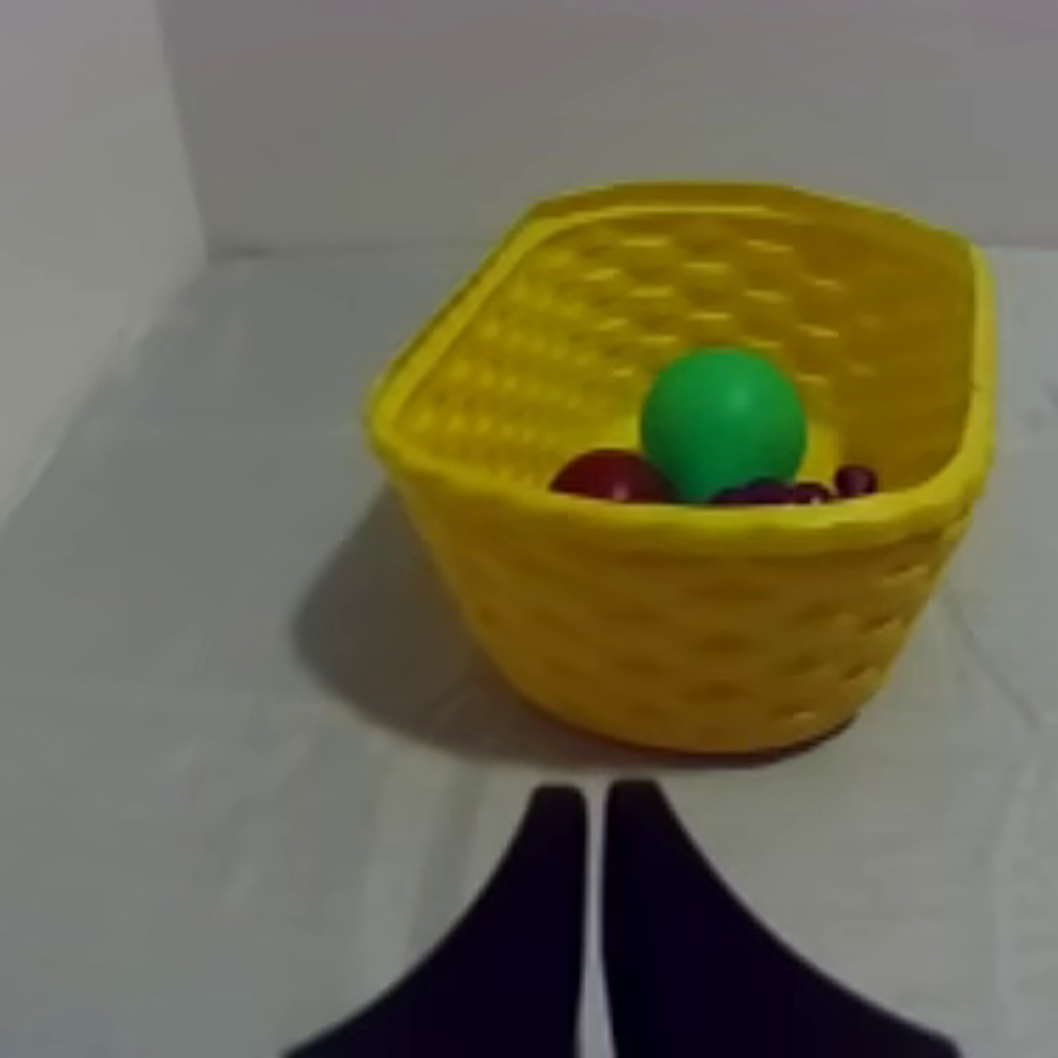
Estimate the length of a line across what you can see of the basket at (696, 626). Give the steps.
Real span ≈ 16.3 cm
Edges: (389, 468), (986, 468)
Span in the image = 986 - 389 = 597 px
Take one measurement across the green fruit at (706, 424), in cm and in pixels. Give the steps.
Real span ≈ 5.9 cm
Edges: (643, 441), (796, 401)
Span in the image = √((796 - 643)² + (441 - 401)²) = 158 px
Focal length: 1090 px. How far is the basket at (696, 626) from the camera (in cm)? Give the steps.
Distance from the camera = focal length × real span / span in the image = 1090 × 16.3 / 597 = 29.8 cm
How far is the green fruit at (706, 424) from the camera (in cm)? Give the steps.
Distance from the camera = focal length × real span / span in the image = 1090 × 5.9 / 158 = 40.7 cm
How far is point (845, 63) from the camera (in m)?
0.573
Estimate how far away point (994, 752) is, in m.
0.323
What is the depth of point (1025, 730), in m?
0.328
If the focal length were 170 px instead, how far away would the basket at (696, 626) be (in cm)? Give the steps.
Distance from the camera = focal length × real span / span in the image = 170 × 16.3 / 597 = 4.6 cm
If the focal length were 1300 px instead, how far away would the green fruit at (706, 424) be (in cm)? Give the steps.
Distance from the camera = focal length × real span / span in the image = 1300 × 5.9 / 158 = 48.5 cm
